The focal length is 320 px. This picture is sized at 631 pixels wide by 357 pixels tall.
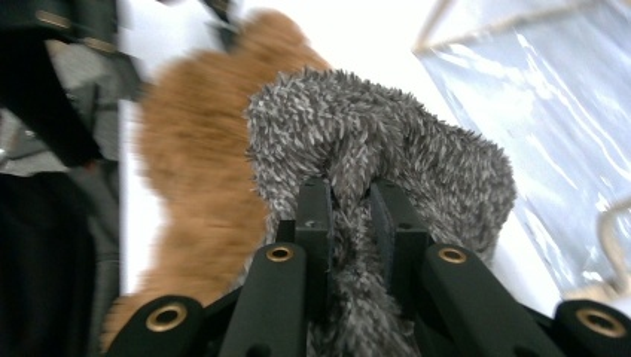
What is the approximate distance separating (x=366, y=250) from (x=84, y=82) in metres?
1.66

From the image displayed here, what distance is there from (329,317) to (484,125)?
0.24m

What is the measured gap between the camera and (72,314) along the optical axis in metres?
0.28

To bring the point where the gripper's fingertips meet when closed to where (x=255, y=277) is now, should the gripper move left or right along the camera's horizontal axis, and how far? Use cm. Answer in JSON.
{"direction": "left", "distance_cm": 2.1}

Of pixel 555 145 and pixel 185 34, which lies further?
pixel 185 34

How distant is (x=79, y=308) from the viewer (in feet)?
0.94

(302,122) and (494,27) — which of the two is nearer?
(302,122)

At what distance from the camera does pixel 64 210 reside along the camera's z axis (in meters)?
0.34

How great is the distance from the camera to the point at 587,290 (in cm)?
19.4

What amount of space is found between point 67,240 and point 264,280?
34.6cm

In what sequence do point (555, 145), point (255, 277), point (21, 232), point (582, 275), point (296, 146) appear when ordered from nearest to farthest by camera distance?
point (255, 277) → point (296, 146) → point (582, 275) → point (555, 145) → point (21, 232)

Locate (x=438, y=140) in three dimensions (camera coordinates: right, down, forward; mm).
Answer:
(51, -16, 134)

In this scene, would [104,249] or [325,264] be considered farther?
[104,249]

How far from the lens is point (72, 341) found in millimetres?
278

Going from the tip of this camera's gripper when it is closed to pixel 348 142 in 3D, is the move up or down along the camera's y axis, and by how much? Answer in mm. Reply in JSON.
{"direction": "up", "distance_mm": 20}

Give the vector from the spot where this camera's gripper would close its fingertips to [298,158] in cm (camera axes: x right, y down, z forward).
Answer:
(-1.5, -1.4, 0.9)

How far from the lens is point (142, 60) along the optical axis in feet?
1.13

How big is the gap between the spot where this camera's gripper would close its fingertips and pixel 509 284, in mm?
157

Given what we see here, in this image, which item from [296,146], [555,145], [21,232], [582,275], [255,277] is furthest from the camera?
[21,232]

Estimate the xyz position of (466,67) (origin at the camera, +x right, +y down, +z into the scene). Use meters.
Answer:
(0.140, -0.103, 0.298)

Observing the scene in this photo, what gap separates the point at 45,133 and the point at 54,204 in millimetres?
188

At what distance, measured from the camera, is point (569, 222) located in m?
0.22

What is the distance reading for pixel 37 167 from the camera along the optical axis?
1143mm

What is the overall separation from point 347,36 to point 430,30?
88 mm

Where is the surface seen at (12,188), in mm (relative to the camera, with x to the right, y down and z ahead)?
(-325, 11, 344)

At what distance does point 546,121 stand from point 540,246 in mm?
110

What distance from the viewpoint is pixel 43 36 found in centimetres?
35.2
